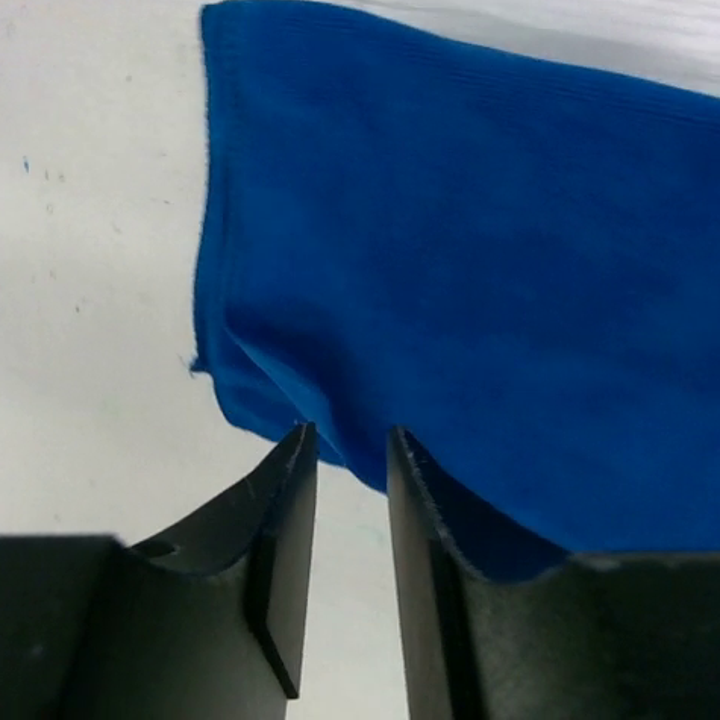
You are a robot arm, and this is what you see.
For this image, determine the depth of the blue cloth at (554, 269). I need it in inches. Leave out the unit. 7.2
Tell me whether the blue cloth sits left of the fingers. nope
